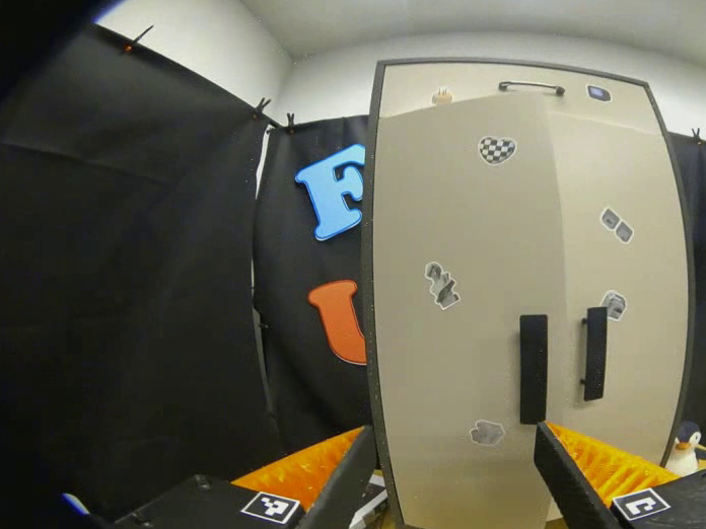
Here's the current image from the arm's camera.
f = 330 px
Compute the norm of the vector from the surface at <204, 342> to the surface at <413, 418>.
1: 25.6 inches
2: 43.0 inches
1
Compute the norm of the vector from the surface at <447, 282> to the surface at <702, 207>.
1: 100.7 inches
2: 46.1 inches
2
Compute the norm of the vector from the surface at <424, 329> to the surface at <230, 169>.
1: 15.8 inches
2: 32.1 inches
2
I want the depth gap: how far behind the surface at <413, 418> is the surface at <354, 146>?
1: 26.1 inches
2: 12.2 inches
1
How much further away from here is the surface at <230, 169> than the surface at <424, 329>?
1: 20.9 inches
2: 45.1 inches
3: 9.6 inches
1
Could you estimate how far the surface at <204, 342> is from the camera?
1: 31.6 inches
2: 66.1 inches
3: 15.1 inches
1
